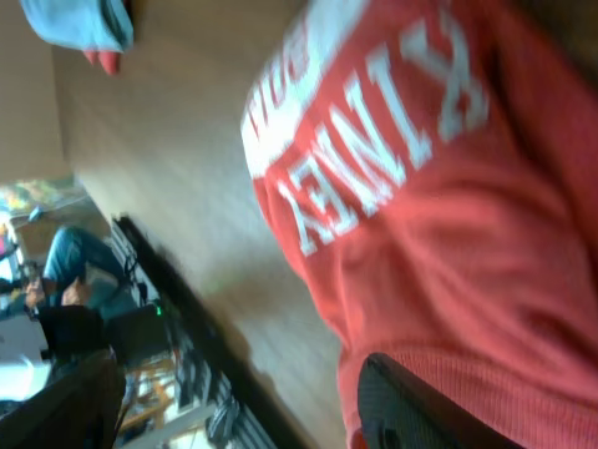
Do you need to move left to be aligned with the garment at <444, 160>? No
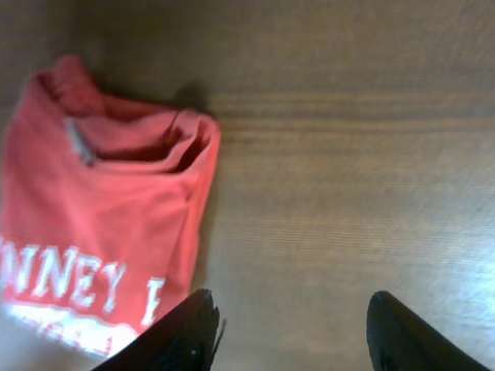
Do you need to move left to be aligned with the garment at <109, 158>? Yes
